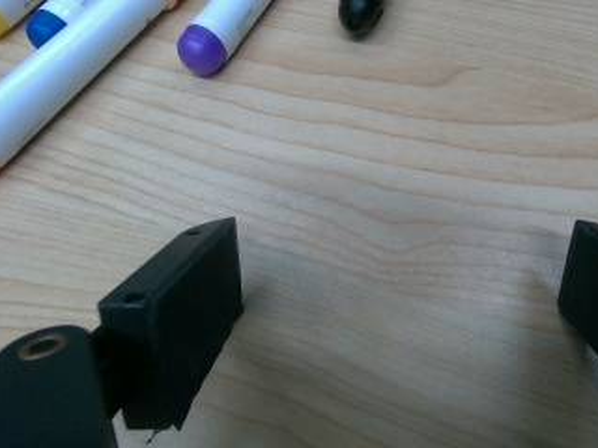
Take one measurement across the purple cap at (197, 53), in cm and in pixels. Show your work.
True size ≈ 1.3 cm
Edge pixels: (188, 65), (213, 35)
Apparent size = √((213 − 188)² + (65 − 35)²) = 39 px
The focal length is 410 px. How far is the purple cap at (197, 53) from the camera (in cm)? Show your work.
Distance from the camera = focal length × true size / apparent size = 410 × 1.3 / 39 = 13.7 cm
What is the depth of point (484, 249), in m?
0.11
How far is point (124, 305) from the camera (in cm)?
5.8
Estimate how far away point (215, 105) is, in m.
0.13
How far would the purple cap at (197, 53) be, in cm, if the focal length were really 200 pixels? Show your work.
Distance from the camera = focal length × true size / apparent size = 200 × 1.3 / 39 = 6.7 cm
